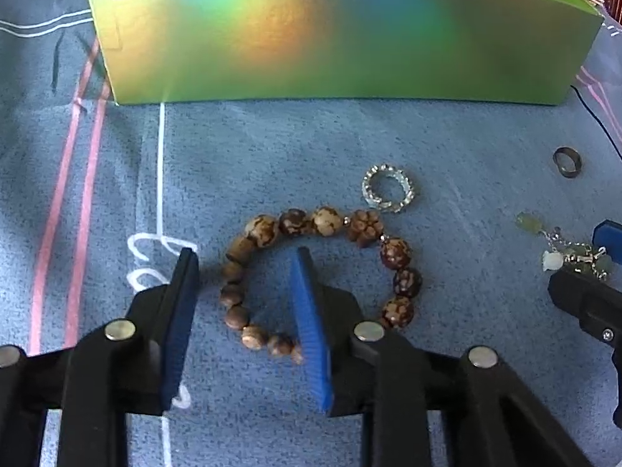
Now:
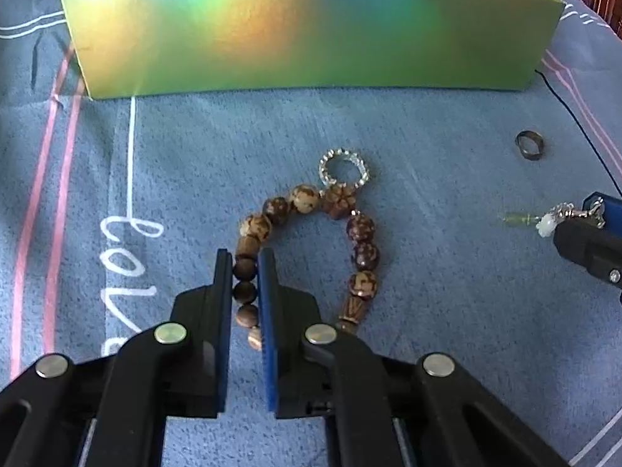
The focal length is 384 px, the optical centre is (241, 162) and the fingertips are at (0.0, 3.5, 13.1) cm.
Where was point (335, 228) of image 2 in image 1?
[363, 256]
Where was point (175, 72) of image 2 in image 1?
[207, 77]
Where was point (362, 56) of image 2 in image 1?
[399, 66]
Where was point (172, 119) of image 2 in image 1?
[205, 128]
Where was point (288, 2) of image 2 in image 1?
[323, 6]
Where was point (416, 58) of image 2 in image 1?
[452, 70]
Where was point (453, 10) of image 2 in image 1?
[487, 19]
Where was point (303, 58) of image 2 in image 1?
[341, 67]
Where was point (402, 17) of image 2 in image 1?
[437, 26]
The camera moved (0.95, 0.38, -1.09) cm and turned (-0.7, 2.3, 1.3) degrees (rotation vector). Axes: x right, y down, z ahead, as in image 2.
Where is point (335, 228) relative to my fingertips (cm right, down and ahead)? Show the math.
Same point in image 1: (363, 256)
Lens distortion: too large to triangulate
Depth ≈ 14.7 cm
Right of the camera = (x − centre x) × depth ÷ focal length = (335 − 241) × 14.7 ÷ 384 = 3.6 cm
Down from the camera = (y − centre y) × depth ÷ focal length = (228 − 162) × 14.7 ÷ 384 = 2.5 cm
Offset = (right, down, depth) − fingertips = (3.6, 2.5, 14.7) − (0.0, 3.5, 13.1) = (3.6, -1.0, 1.6) cm
Between the fingers? no
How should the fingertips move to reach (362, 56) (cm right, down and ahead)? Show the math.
Same point in image 1: (399, 66)
Lens distortion: too large to triangulate
Depth ≈ 18.0 cm
Right of the camera ≈ 6.1 cm
Down from the camera ≈ -5.3 cm
Offset = (right, down, depth) − fingertips = (6.1, -5.3, 18.0) − (0.0, 3.5, 13.1) = (6.1, -8.8, 4.9) cm
Between the fingers? no
